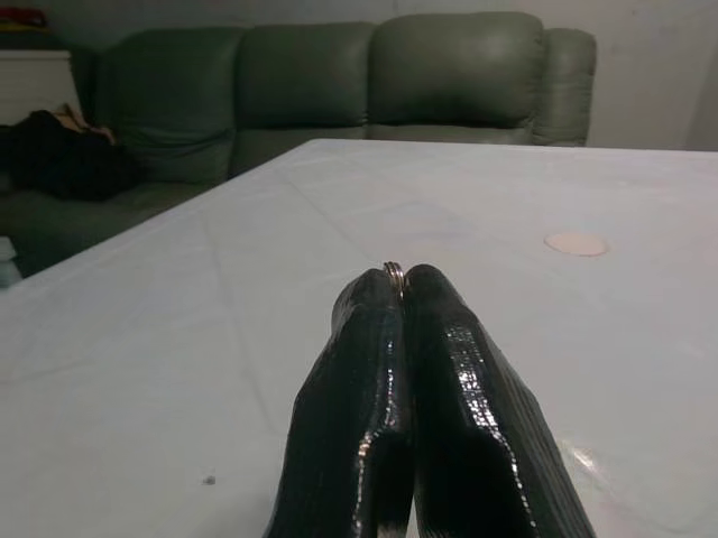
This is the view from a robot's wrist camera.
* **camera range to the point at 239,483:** 0.162m
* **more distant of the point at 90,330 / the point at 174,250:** the point at 174,250
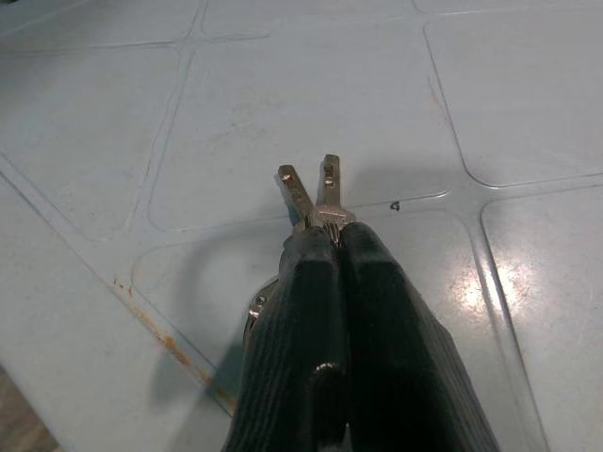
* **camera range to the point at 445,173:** 0.126m
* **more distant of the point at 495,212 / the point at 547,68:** the point at 547,68
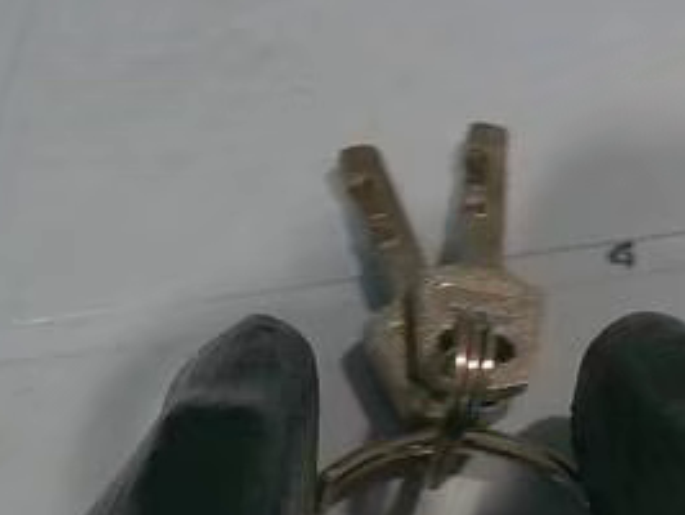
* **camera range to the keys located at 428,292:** 0.117m
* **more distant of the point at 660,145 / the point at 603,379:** the point at 660,145
